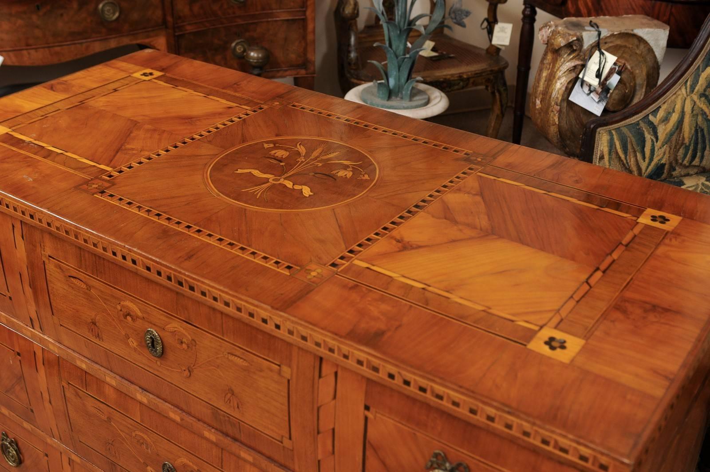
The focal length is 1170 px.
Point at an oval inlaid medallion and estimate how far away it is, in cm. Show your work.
Location: (292, 173)
Endpoints: (205, 176), (377, 171)
Apparent span = √((377 − 205)² + (176 − 171)²) = 172 px
Physical span ≈ 24.9 cm
Distance = focal length × physical span / apparent span = 1170 × 24.9 / 172 = 169.4 cm
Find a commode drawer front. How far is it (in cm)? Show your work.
Location: (170, 350)
Endpoints: (48, 283), (287, 411)
Apparent span = √((287 − 48)² + (411 − 283)²) = 271 px
Physical span ≈ 36.6 cm
Distance = focal length × physical span / apparent span = 1170 × 36.6 / 271 = 158.0 cm
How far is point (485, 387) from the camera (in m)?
1.329
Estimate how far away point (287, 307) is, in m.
1.430
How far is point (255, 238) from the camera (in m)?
1.542
